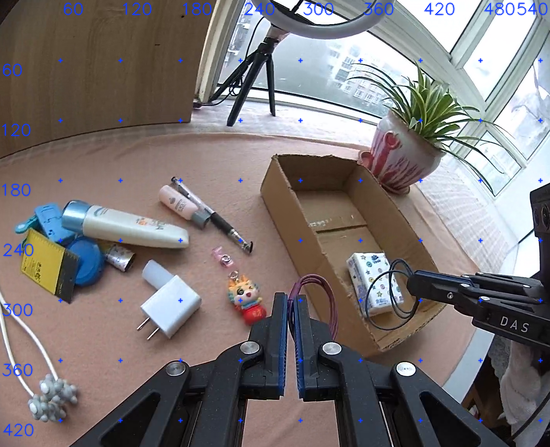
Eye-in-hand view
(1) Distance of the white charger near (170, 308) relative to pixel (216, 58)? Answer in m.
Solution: 0.479 m
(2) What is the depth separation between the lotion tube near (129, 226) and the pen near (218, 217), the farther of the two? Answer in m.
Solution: 0.077 m
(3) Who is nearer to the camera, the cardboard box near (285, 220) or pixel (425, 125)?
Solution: The cardboard box near (285, 220)
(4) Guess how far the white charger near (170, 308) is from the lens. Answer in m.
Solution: 0.181 m
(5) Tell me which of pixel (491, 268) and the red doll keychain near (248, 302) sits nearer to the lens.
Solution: The red doll keychain near (248, 302)
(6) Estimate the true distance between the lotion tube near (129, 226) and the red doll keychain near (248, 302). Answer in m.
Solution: 0.137 m
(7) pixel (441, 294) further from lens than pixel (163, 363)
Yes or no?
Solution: No
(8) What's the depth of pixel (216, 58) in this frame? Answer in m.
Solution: 0.410 m
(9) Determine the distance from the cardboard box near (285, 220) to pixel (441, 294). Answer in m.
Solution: 0.187 m
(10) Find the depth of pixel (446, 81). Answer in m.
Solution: 0.675 m
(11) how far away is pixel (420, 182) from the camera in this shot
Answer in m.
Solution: 0.611 m
